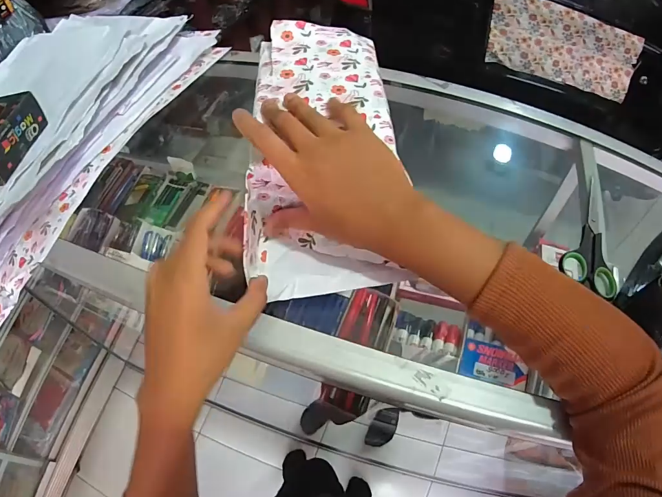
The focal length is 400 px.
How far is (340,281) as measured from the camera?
299 mm

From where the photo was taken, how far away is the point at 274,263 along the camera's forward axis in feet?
1.062

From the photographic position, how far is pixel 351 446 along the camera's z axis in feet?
3.848

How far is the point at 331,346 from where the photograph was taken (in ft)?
0.927

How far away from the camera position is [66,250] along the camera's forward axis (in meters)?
0.335

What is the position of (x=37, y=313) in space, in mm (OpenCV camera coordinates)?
(-972, 204, 1047)

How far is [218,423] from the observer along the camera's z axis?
122.5 cm

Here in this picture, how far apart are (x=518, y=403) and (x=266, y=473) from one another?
3.749 feet

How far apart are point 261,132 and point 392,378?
7.82 inches

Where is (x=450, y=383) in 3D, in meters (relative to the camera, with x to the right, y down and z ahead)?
(0.088, 0.096, 0.267)

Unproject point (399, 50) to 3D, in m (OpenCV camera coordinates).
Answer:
(0.371, -1.037, 1.883)

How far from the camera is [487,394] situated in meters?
0.259

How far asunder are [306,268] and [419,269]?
0.320 feet

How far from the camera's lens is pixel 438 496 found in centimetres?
108.7

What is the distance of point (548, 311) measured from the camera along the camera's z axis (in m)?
0.225
